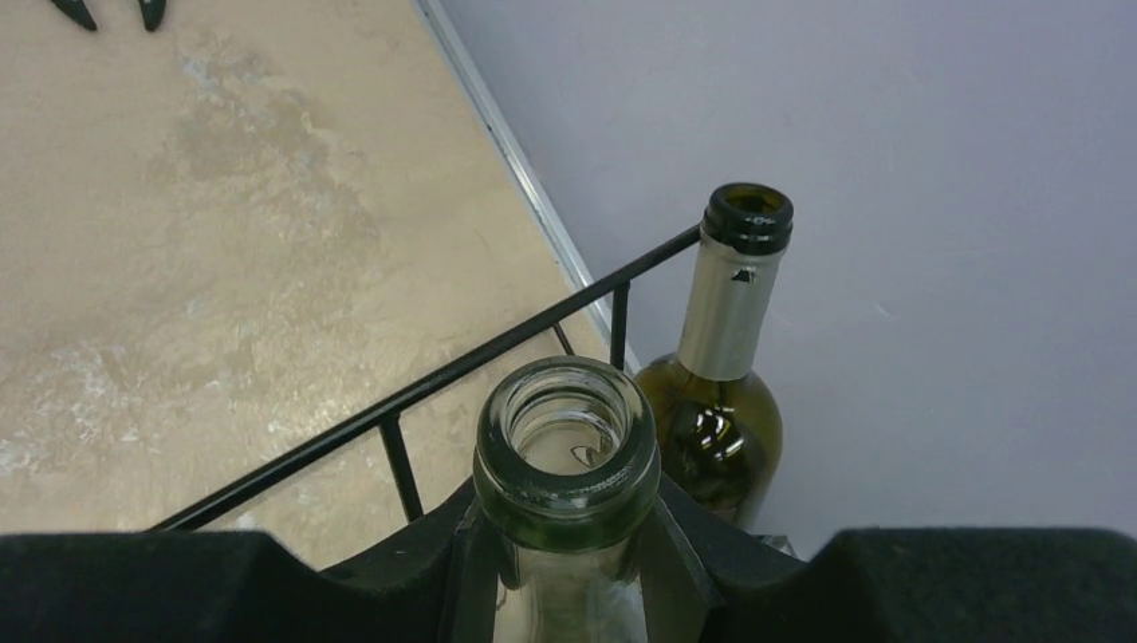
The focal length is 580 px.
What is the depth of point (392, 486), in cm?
33.2
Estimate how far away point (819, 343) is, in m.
0.357
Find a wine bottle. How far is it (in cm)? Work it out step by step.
Location: (566, 452)
Edge pixels: (477, 499), (654, 499)
Apparent span = 654 - 477 = 177 px
Actual span ≈ 2.9 cm
Depth = focal length · actual span / apparent span = 580 · 2.9 / 177 = 9.5 cm
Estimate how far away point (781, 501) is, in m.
0.439
